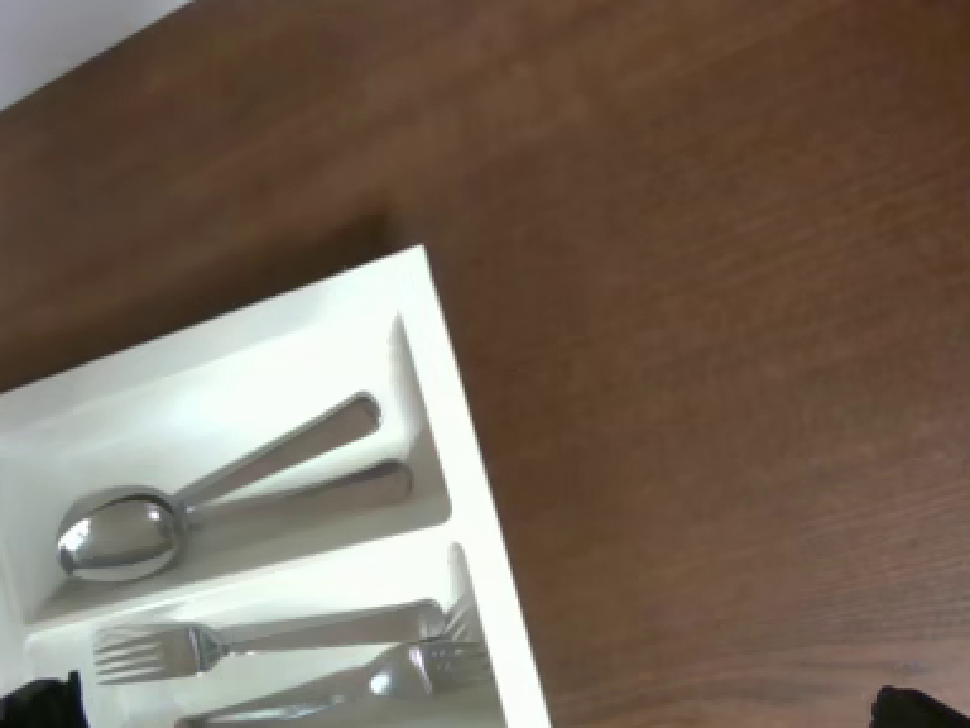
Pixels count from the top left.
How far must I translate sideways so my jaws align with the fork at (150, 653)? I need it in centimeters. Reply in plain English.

The left-right offset of the fork at (150, 653) with respect to the end effector is 17.1 centimeters left.

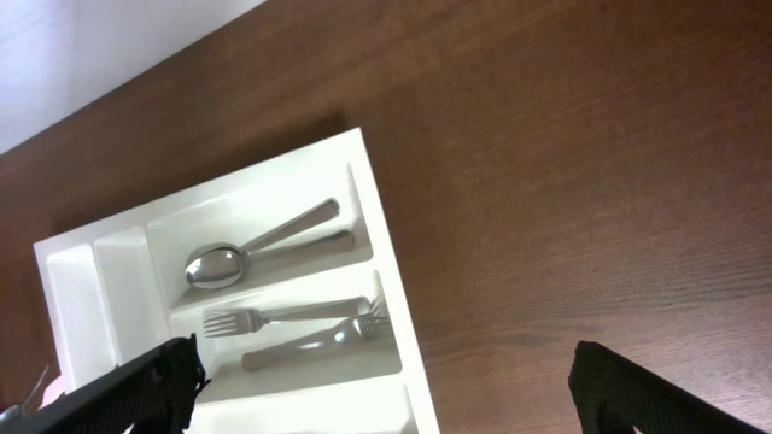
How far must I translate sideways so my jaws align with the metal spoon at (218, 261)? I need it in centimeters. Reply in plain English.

The left-right offset of the metal spoon at (218, 261) with respect to the end effector is 18.0 centimeters left.

